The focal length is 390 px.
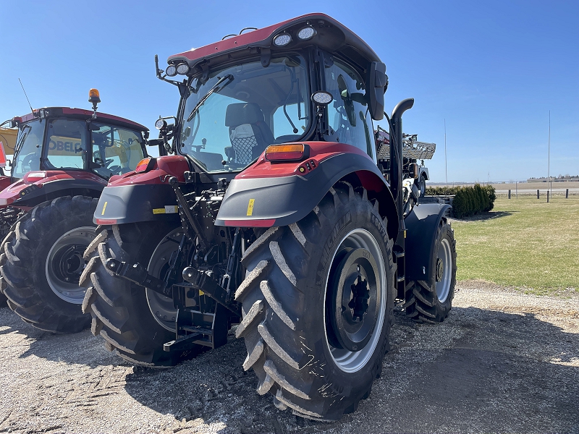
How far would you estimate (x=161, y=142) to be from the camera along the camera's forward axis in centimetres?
355

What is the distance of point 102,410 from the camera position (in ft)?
8.52

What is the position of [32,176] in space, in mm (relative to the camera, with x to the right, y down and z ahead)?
(-3365, -535, 5051)

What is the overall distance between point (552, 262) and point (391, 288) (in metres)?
6.25

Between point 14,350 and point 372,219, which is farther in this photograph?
point 14,350

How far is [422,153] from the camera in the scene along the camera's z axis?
1038 centimetres

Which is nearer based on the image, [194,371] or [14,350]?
[194,371]

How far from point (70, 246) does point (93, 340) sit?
135 cm

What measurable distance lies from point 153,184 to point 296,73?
4.34 ft

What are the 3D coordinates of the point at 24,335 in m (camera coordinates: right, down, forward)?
(-3.08, 1.38, 4.50)

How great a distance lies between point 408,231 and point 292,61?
2.24 metres

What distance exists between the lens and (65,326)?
4445 millimetres

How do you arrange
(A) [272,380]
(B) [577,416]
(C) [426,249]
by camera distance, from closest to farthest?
(A) [272,380] → (B) [577,416] → (C) [426,249]

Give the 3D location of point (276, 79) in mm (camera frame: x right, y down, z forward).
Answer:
(-98, -1013, 2836)

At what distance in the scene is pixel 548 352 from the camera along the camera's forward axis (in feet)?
11.0

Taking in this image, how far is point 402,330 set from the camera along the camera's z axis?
13.2ft

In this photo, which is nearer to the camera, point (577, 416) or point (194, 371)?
point (577, 416)

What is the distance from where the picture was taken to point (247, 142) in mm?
2887

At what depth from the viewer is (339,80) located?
3002 millimetres

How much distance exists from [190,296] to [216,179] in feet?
2.91

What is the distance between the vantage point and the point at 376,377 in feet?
8.61

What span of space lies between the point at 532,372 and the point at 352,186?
2077 mm

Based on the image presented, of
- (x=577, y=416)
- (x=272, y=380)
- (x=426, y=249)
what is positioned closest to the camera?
(x=272, y=380)
